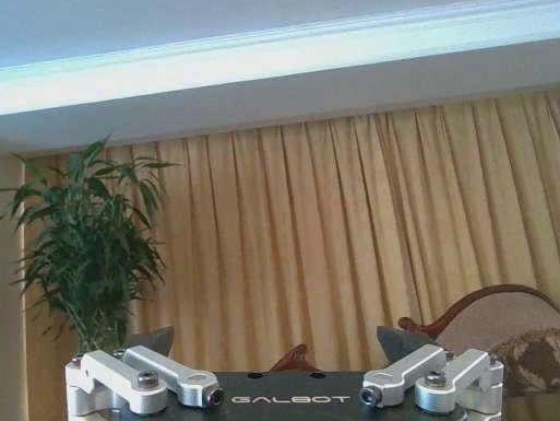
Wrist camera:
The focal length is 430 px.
* **Distance (the surface at (x=429, y=174), the surface at (x=102, y=257)):** 2.2 m
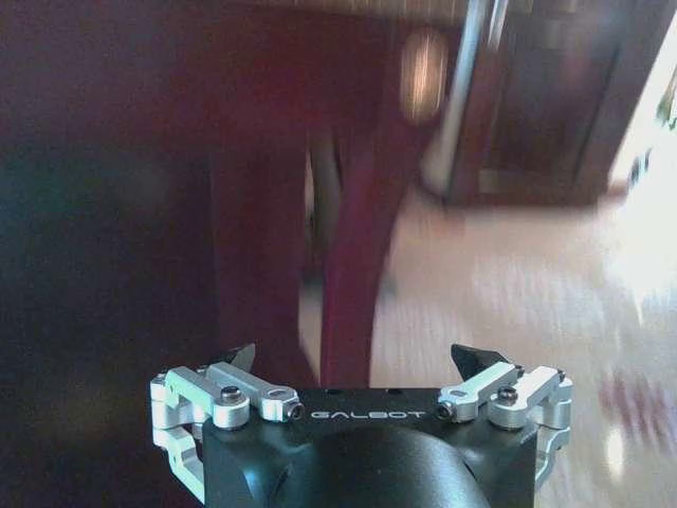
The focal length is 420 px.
* **Distance (the surface at (x=514, y=18), the surface at (x=525, y=171)):** 0.7 m
